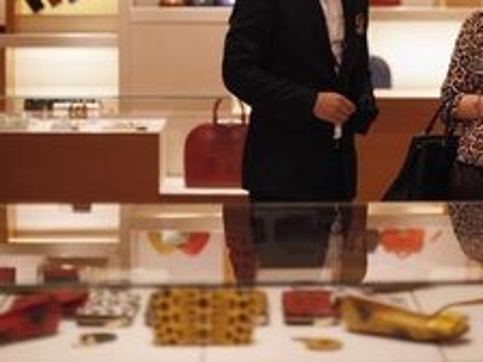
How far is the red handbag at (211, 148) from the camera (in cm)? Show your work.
Opposite edges: (217, 98), (217, 188)
Physical span: about 26.3 cm
Span in pixels = 188 - 98 = 90 px
Focal length: about 1350 px
Depth = focal length * physical span / span in pixels = 1350 * 26.3 / 90 = 394.5 cm
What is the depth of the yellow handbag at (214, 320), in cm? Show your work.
Opposite edges: (146, 316), (267, 316)
Physical span: about 15.7 cm
Span in pixels = 267 - 146 = 121 px
Depth = focal length * physical span / span in pixels = 1350 * 15.7 / 121 = 175.2 cm
